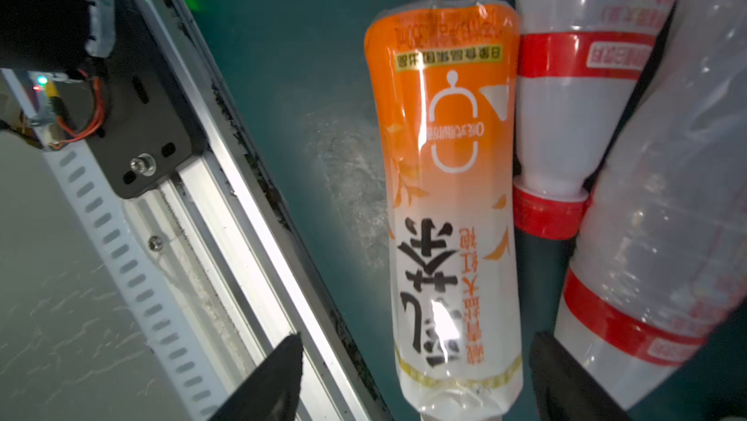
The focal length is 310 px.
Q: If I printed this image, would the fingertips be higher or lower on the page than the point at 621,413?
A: higher
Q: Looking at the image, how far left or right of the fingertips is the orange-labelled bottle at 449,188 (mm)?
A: right 15 mm
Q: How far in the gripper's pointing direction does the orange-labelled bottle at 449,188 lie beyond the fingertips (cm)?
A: 3.4 cm
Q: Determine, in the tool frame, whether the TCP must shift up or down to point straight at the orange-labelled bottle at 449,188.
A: up
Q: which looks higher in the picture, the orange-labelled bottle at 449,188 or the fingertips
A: the orange-labelled bottle at 449,188
